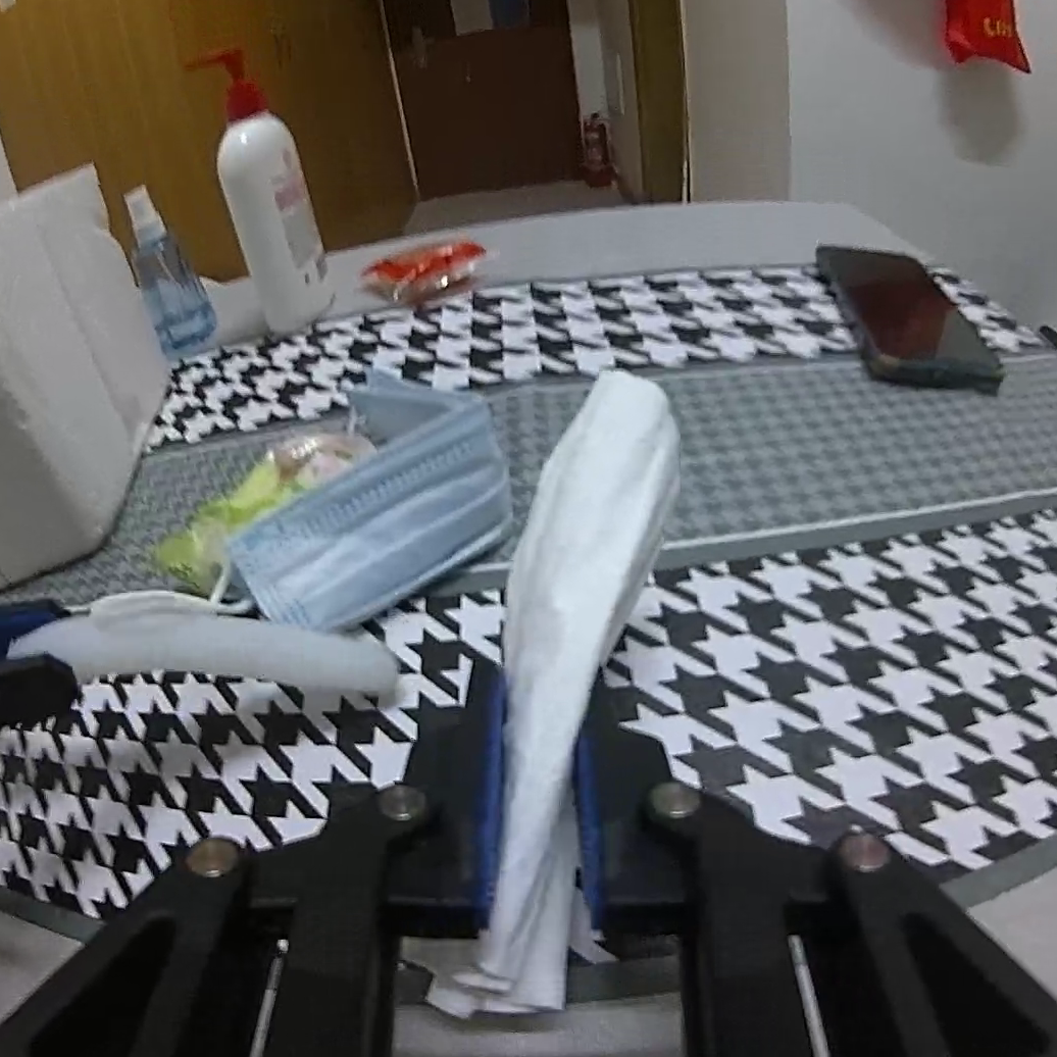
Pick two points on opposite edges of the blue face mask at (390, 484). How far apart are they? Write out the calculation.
True size ≈ 9.0 cm
Edge pixels: (240, 574), (491, 425)
Size in pixels = √((491 − 240)² + (574 − 425)²) = 292 px
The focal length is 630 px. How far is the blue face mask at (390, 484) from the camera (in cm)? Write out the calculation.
Depth = focal length × true size / size in pixels = 630 × 9.0 / 292 = 19.4 cm
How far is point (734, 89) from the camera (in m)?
1.25
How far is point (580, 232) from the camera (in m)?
0.45
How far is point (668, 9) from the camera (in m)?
1.89
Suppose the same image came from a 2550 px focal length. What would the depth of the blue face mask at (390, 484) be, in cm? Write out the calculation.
Depth = focal length × true size / size in pixels = 2550 × 9.0 / 292 = 78.6 cm
